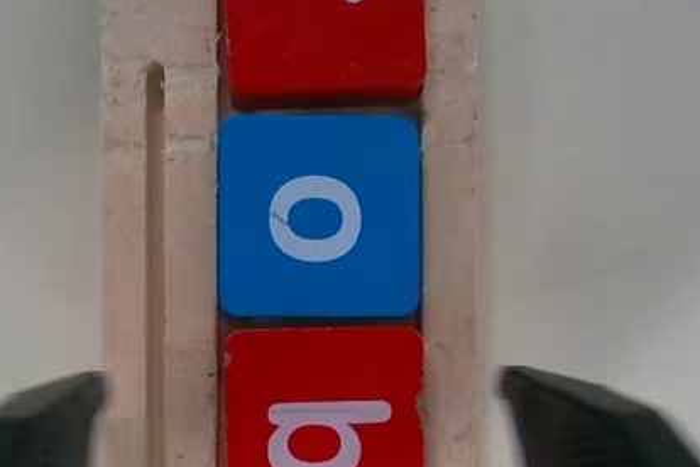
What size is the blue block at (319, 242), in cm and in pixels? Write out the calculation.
Real span: about 3.0 cm
Edges: (319, 115), (319, 317)
Span in the image = 317 - 115 = 202 px
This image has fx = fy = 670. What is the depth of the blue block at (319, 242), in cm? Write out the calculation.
Distance from the camera = focal length * real span / span in the image = 670 * 3.0 / 202 = 10.0 cm
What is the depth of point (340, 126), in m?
0.099
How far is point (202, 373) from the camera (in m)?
0.101
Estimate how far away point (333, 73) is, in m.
0.100
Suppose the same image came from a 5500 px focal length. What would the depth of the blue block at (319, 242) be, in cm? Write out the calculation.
Distance from the camera = focal length * real span / span in the image = 5500 * 3.0 / 202 = 81.7 cm
